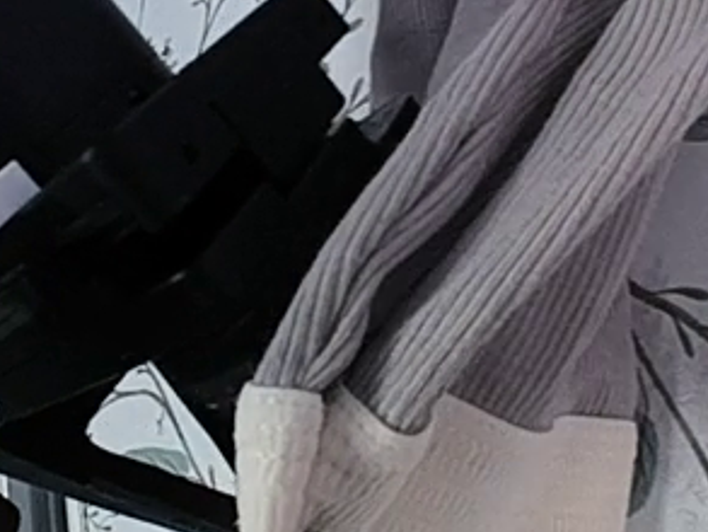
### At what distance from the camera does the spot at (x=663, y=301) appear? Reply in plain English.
From where the picture was taken, the spot at (x=663, y=301) is about 0.157 m away.

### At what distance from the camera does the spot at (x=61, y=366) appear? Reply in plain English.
From where the picture was taken, the spot at (x=61, y=366) is about 0.119 m away.

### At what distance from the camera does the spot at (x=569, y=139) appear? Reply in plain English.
From where the picture was taken, the spot at (x=569, y=139) is about 0.096 m away.

